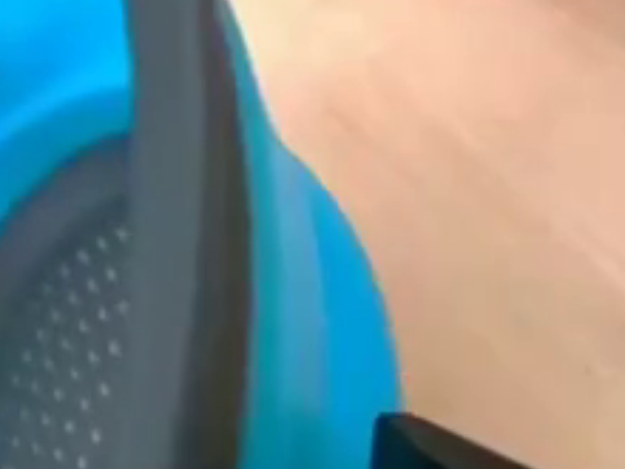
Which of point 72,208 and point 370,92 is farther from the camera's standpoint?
point 370,92

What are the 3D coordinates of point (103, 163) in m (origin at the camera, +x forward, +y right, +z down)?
(0.173, -0.040, -0.014)

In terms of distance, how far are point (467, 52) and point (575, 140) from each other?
0.04m

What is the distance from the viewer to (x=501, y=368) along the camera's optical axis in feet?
0.85

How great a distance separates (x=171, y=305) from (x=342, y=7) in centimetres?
24.0

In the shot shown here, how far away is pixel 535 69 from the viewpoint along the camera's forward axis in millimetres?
276

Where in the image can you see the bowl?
[44,322]

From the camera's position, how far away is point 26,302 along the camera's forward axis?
17.8 centimetres

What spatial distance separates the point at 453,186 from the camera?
0.28 m

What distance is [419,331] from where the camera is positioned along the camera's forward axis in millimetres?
270

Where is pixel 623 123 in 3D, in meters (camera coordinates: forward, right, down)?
(0.263, 0.078, -0.028)

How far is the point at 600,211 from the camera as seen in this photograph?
0.26 m

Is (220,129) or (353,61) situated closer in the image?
(220,129)

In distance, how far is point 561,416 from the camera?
24.9cm

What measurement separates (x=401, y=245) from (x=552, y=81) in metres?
0.06

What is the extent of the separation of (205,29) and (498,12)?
21.0cm

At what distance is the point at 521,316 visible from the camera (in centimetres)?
26.0

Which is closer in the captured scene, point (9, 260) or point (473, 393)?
point (9, 260)
